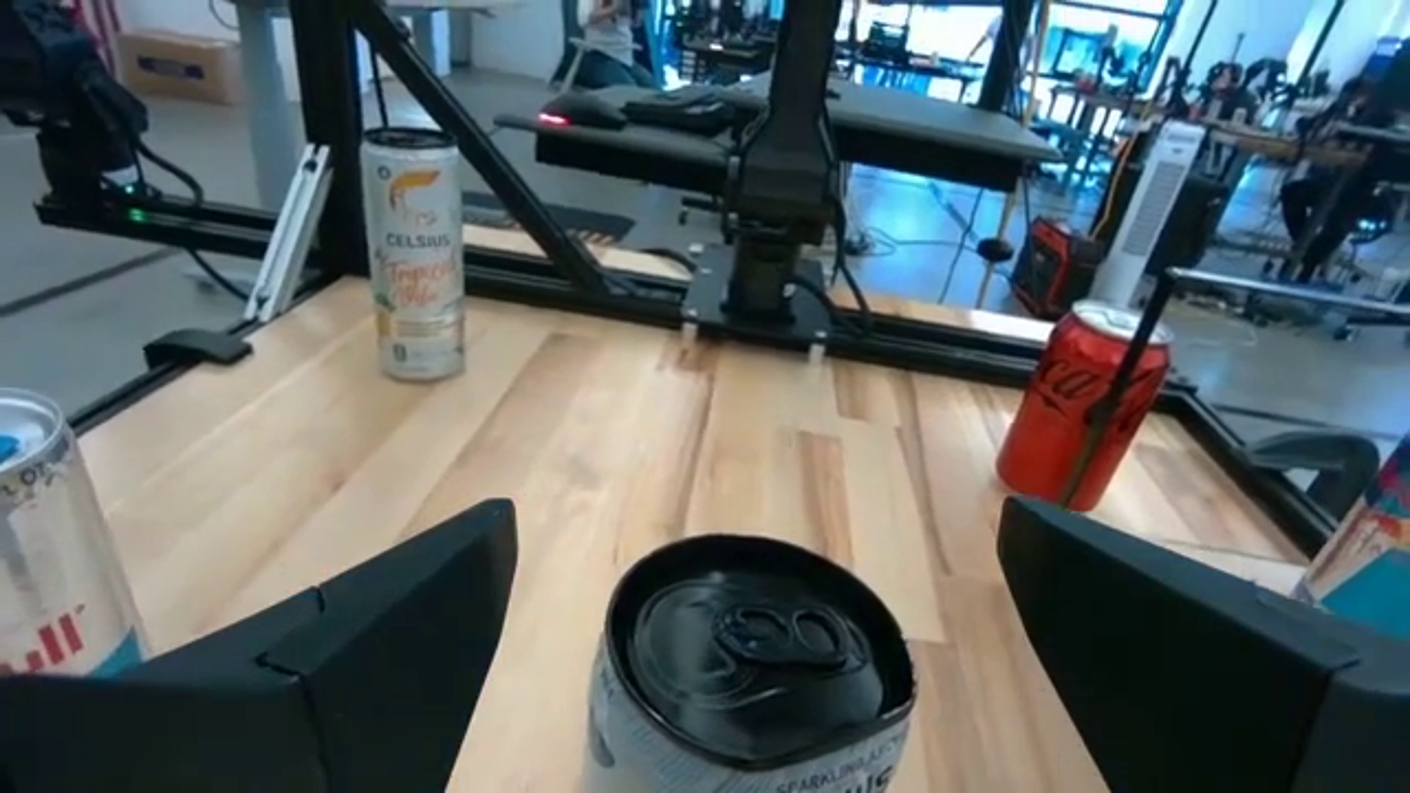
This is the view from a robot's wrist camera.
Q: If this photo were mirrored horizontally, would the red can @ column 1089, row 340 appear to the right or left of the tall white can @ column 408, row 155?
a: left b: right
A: a: left
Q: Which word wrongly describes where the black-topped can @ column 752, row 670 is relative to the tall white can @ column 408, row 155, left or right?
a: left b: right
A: a: left
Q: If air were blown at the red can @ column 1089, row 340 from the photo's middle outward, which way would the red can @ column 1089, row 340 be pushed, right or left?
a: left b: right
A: b: right
